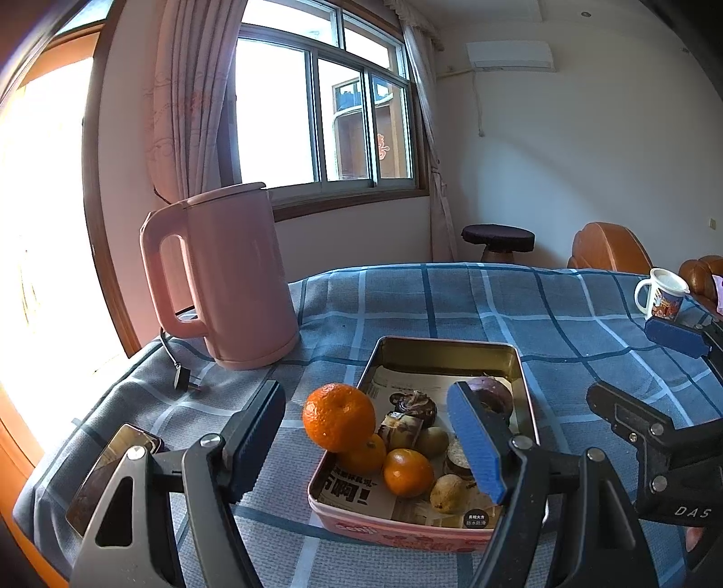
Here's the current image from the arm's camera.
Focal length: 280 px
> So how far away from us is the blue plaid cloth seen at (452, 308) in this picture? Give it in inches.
16.1 in
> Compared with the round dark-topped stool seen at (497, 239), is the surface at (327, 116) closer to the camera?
yes
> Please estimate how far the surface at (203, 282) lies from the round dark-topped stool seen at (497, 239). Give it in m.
2.067 m
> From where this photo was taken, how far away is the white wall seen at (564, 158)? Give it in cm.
165.8 cm
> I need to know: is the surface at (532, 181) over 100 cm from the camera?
yes
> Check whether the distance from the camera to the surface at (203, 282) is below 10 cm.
no
